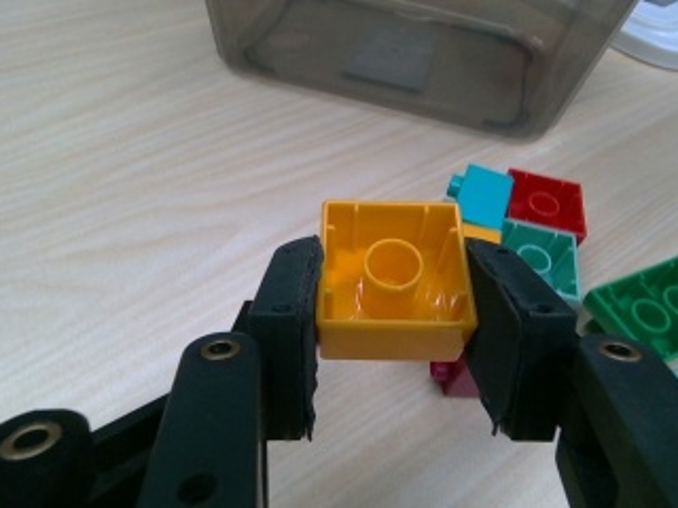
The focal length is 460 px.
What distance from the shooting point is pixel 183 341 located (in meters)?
0.17

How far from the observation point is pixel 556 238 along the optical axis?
17.8 centimetres

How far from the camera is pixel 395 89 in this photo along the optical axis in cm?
24.3

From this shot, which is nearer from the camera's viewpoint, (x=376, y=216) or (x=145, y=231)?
(x=376, y=216)

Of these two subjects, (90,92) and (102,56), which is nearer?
(90,92)

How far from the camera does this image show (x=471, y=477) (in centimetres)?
14.3

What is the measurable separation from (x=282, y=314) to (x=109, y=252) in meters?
0.14

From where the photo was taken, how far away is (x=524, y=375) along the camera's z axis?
0.243 ft

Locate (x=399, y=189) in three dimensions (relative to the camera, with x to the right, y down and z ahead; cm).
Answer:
(2.9, -3.1, 22.0)

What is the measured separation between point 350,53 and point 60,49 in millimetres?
174

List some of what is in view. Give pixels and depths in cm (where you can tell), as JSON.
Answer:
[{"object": "green plate", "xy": [664, 310], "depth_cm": 16.3}, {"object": "orange brick", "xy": [393, 278]}]

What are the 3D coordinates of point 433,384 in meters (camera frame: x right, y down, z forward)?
(0.033, 0.046, 0.161)

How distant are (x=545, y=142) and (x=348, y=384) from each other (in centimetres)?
17.9

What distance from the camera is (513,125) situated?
0.790 ft

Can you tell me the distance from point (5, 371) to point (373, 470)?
12.6 centimetres

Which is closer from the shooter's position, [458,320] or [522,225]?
[458,320]

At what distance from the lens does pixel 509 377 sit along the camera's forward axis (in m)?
0.08

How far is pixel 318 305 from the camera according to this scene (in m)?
0.09
